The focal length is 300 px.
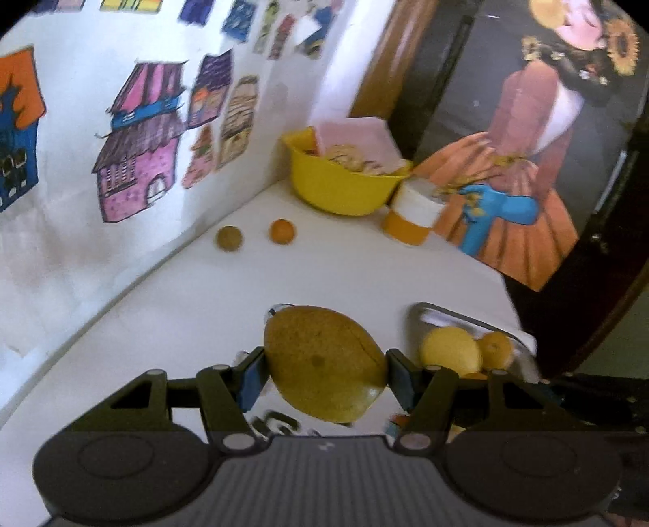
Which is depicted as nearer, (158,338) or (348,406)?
(348,406)

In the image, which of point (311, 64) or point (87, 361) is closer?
point (87, 361)

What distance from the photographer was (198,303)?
24.7cm

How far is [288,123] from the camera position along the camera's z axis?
0.434m

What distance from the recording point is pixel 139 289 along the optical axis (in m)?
0.229

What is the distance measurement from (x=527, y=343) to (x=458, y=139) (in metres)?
0.560

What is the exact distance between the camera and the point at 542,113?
55.9 centimetres

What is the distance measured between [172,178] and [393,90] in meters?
0.462

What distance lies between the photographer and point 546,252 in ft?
2.491

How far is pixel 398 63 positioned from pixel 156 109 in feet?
1.574

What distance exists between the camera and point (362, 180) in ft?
1.317

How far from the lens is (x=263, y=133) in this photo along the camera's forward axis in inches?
14.24

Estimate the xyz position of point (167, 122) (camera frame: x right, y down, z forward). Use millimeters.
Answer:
(-110, -111, 166)

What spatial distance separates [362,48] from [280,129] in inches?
10.08

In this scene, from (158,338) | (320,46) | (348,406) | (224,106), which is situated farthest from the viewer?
(320,46)

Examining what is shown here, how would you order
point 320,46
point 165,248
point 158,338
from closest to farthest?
point 158,338 → point 165,248 → point 320,46

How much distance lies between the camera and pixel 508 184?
69.5 centimetres

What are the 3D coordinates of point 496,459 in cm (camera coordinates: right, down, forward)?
(3.6, 3.7, 4.8)

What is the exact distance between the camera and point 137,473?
0.042 m

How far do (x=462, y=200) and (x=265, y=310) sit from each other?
0.701 m

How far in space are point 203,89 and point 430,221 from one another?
39.2cm

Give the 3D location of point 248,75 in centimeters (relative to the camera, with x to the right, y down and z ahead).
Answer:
(-7.7, -20.3, 23.8)

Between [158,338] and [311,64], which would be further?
[311,64]
